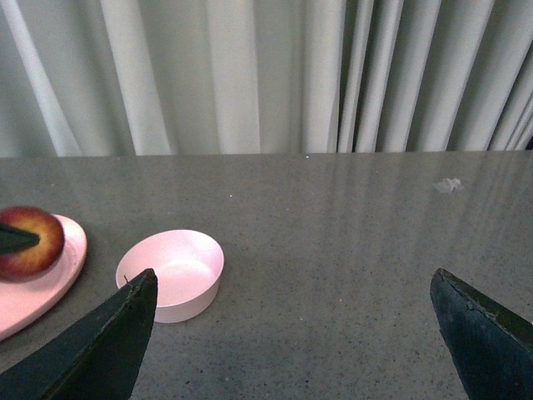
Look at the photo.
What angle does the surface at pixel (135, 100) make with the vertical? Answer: 9 degrees
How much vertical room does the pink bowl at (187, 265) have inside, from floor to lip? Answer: 0.039 m
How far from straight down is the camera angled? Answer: 58 degrees
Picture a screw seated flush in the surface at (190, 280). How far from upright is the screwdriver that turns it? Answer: 2 degrees
